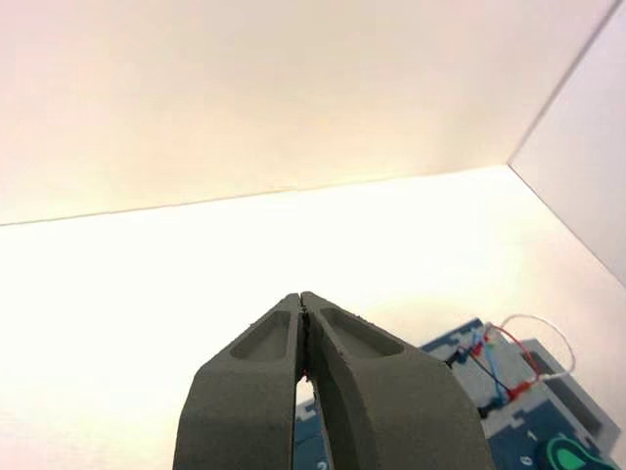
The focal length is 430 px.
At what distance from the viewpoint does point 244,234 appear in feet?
2.13

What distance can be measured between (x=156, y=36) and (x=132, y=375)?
0.39 m

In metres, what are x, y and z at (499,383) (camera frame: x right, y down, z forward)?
(0.201, 0.161, 0.477)

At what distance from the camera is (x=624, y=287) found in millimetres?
752

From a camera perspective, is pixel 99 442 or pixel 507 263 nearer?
pixel 99 442

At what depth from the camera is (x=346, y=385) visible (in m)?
0.09

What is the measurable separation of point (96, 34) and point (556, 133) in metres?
0.77

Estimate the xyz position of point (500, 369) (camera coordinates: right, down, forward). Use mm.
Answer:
(207, 150, 491)

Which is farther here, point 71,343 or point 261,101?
point 261,101

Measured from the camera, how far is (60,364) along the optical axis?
1.521 feet

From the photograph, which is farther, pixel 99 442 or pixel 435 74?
pixel 435 74

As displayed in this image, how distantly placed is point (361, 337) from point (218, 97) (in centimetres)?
51.1

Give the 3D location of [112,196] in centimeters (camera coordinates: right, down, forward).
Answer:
(-29.5, -5.7, 60.0)

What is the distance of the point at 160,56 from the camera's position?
48.0cm

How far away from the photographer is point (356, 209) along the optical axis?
740mm

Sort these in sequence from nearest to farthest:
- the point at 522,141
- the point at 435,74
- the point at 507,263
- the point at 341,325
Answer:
the point at 341,325 < the point at 435,74 < the point at 507,263 < the point at 522,141

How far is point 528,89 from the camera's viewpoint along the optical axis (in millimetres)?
767

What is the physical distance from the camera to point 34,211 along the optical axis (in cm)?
56.9

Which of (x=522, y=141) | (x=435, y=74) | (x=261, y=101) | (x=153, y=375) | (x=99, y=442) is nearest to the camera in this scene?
(x=99, y=442)

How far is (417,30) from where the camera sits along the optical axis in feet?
1.94

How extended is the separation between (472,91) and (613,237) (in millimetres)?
341

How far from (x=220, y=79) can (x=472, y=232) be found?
49.6 centimetres
